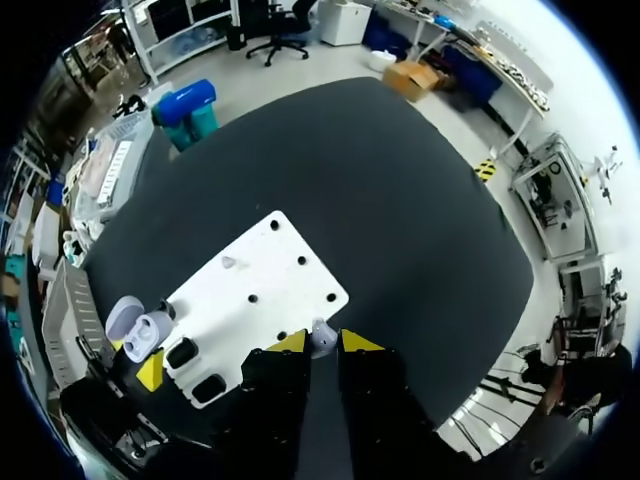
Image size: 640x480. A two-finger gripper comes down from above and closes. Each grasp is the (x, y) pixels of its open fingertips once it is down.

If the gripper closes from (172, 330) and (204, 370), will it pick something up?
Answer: Yes

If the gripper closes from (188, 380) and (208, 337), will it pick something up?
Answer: No

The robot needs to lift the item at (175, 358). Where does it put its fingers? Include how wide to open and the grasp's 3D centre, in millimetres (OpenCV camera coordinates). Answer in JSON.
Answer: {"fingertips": [[177, 337], [197, 365]], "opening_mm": 49, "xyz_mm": [-193, 141, 225]}

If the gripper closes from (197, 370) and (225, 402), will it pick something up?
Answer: Yes

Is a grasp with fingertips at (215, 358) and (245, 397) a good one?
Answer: No

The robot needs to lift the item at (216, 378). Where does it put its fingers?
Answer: [[200, 372], [222, 400]]

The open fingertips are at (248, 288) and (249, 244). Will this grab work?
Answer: No

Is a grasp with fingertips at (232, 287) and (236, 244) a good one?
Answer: Yes

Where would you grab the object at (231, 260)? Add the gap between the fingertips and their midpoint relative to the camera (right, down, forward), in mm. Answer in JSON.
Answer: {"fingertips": [[228, 278], [239, 252]], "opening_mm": 37, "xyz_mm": [-118, 19, 257]}

